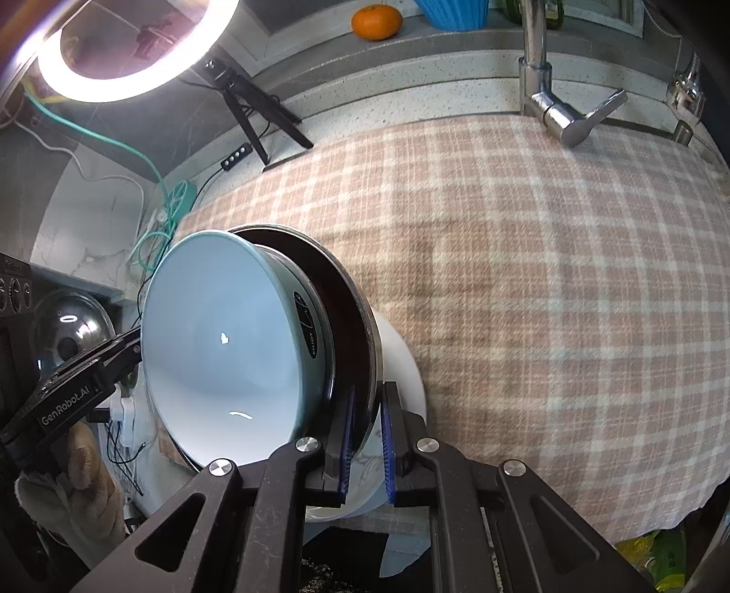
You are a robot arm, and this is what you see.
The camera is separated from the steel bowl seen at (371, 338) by 119 millimetres.
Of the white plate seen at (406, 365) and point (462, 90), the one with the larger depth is point (462, 90).
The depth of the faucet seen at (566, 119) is 161 millimetres.
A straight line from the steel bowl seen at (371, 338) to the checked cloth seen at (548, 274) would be 166 millimetres long.
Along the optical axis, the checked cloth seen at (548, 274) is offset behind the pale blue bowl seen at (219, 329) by 69 millimetres.
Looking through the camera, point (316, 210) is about 289 millimetres away.
